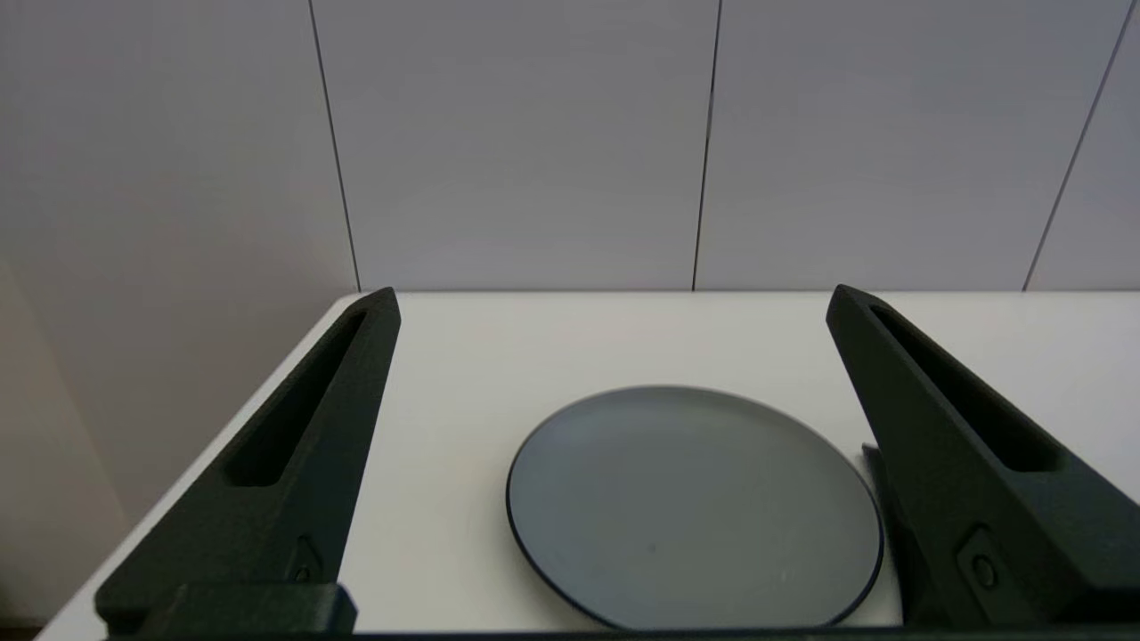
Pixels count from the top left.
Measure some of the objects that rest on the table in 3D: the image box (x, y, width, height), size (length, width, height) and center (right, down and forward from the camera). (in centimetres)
gray round plate: [507, 386, 376, 243]; [21.8, 19.0, 2.1]; [7.3, 11.1, 37.2] cm

